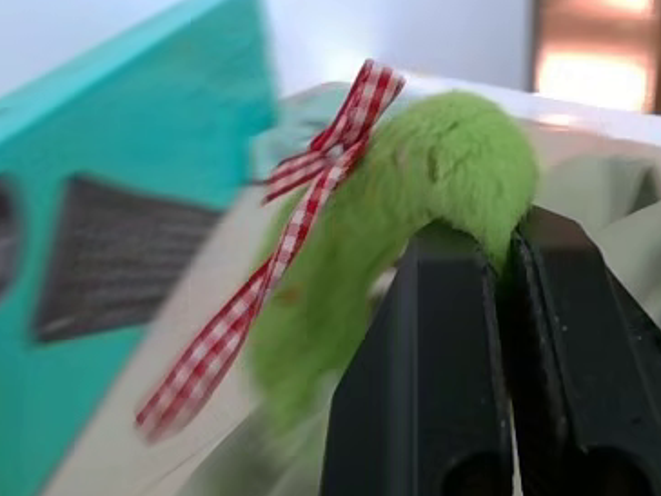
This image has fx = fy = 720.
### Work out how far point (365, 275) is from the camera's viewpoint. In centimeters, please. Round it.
11 centimeters.

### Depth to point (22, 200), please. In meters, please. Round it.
0.36 meters.

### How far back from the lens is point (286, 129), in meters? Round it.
0.68 meters.

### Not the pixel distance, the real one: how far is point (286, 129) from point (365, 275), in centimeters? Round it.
58 centimeters.

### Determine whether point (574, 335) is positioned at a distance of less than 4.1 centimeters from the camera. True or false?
False.

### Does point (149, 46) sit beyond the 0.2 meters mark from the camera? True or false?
True.

